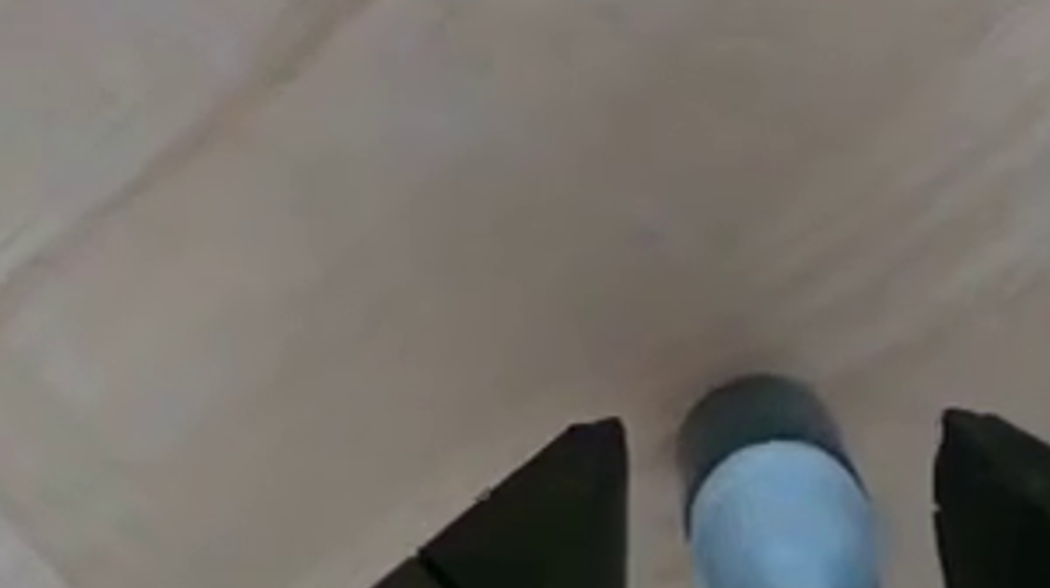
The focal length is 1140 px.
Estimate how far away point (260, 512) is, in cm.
13.9
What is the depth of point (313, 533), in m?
0.140
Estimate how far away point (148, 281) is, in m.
0.136
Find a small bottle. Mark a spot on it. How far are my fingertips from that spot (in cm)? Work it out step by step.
Where the fingertips would meet: at (772, 444), depth ≈ 11.0 cm
Small bottle: at (778, 498), depth ≈ 10.9 cm
Forward = object depth - fingertip depth = 10.9 - 11.0 = -0.1 cm
Right of the fingertips ≈ 0.1 cm
Down from the fingertips ≈ 0.5 cm
Total distance = sqrt(forward^2 + right^2 + down^2) = sqrt((-0.1)^2 + 0.1^2 + 0.5^2) = 0.5 cm
